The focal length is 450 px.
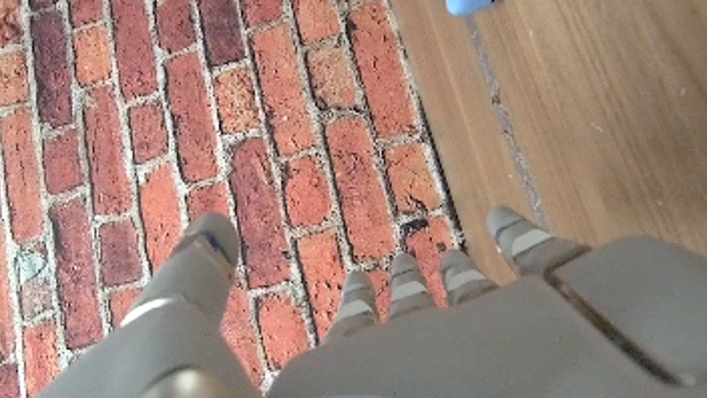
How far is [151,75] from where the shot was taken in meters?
0.644

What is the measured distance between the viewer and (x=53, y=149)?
643 mm

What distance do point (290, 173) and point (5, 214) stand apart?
438 mm

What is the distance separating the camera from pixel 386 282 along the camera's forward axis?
56.4 centimetres

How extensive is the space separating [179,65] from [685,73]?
626 millimetres

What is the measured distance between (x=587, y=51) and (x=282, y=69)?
1.584 ft

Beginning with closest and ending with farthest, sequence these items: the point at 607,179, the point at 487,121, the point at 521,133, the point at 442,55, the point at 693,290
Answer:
the point at 693,290 → the point at 607,179 → the point at 521,133 → the point at 487,121 → the point at 442,55

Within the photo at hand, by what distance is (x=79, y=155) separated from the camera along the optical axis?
636 mm

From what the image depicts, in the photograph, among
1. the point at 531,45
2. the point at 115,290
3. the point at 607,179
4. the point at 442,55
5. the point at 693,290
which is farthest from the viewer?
the point at 115,290

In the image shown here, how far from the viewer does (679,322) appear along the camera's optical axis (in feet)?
0.204

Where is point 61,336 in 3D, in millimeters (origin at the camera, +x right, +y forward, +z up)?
(-401, 598, -173)

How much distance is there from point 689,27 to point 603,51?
4.6 centimetres

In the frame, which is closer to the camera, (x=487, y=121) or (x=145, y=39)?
(x=487, y=121)

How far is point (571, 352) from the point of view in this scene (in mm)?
63

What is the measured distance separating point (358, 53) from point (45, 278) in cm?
52.8

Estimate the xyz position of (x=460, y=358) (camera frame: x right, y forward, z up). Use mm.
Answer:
(16, 66, -21)

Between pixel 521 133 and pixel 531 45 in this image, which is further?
pixel 521 133

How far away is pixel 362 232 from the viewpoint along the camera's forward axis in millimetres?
579

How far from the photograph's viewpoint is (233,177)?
1.980 ft

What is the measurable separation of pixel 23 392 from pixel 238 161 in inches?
16.55

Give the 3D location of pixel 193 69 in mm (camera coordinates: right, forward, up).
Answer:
(-232, 639, 173)

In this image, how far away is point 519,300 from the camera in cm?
7.4

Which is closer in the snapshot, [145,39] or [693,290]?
[693,290]
